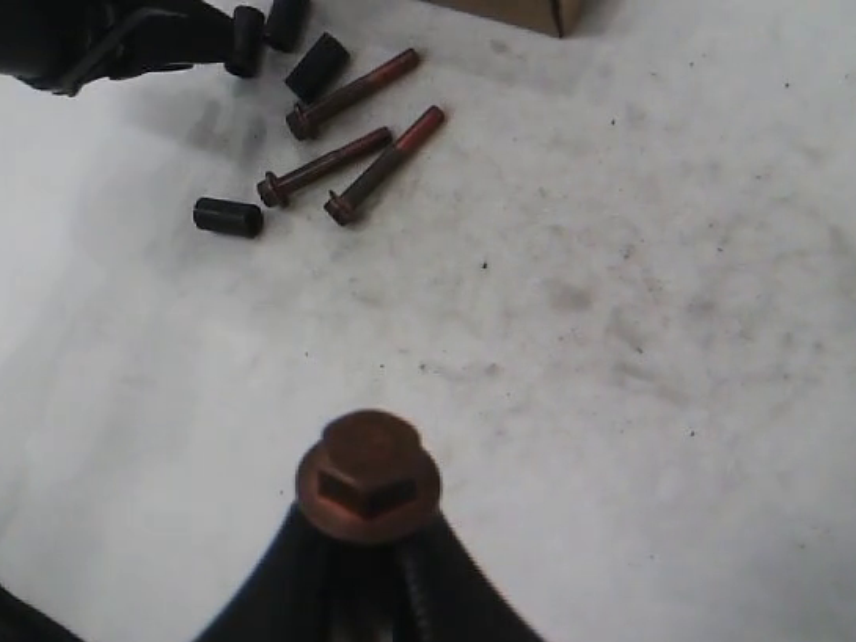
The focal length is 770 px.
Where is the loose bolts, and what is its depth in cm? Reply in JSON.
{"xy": [336, 165], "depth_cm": 39.1}
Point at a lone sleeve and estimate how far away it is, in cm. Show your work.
Position in the image: (226, 218)
Edges: (194, 212), (262, 223)
Size in pixels = sqrt((262 - 194)^2 + (223 - 212)^2) = 69 px
Actual size ≈ 3.7 cm
Distance from the camera = focal length * actual size / size in pixels = 770 * 3.7 / 69 = 41.3 cm
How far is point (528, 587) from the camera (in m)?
0.320
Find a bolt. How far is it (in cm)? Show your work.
Position in the image: (369, 474)
Edges: (303, 512), (426, 451)
Size in pixels = sqrt((426 - 303)^2 + (512 - 451)^2) = 137 px
Actual size ≈ 1.9 cm
Distance from the camera = focal length * actual size / size in pixels = 770 * 1.9 / 137 = 10.7 cm
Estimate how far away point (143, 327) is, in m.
0.426
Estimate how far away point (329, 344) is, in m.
0.379
